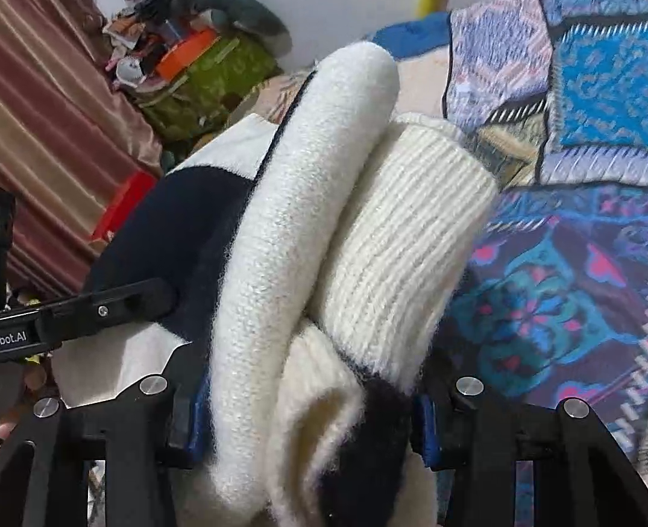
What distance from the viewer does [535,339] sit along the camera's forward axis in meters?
0.20

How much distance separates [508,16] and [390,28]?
0.28 metres

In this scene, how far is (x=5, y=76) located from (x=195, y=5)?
3.133 ft

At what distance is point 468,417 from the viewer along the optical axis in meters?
0.07

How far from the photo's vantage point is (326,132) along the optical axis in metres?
0.09

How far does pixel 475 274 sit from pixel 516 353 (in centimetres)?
6.8

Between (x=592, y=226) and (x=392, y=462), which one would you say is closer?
(x=392, y=462)

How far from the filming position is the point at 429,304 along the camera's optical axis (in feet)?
0.29

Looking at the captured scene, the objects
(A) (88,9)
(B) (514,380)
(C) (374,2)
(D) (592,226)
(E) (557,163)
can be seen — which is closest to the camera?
(B) (514,380)

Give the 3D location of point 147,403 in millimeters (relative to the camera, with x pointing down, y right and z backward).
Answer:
(32, -39, -73)

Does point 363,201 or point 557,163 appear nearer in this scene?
point 363,201

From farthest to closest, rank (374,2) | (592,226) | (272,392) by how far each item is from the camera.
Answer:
(374,2) > (592,226) > (272,392)

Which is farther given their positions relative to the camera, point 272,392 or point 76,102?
point 76,102

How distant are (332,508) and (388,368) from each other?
0.133 feet

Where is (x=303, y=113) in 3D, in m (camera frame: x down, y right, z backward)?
(-0.038, -0.005, -0.089)

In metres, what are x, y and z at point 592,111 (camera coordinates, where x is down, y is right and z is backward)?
(-0.141, 0.271, -0.278)

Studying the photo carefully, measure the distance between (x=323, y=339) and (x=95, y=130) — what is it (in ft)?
5.95

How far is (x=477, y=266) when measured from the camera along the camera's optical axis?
25.6 centimetres

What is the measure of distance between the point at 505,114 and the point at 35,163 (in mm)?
1705

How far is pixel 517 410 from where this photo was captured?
75 millimetres

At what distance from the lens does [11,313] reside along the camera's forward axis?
0.12m

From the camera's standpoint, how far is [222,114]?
142.6 cm

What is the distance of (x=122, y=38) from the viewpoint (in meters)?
1.40
